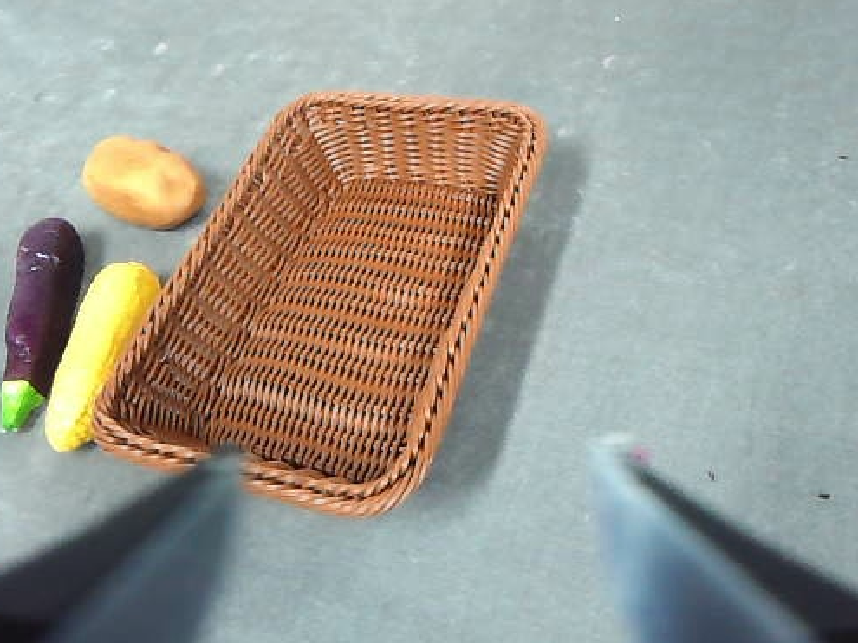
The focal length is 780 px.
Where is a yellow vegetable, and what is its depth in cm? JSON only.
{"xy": [125, 288], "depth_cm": 49.6}
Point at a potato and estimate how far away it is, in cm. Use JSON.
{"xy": [136, 179], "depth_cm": 53.9}
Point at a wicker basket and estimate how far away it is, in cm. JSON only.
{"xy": [309, 335], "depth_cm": 48.1}
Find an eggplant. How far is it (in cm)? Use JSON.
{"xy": [51, 252], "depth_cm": 53.5}
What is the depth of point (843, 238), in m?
0.47
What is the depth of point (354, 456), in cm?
42.5
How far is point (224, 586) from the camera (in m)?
0.41
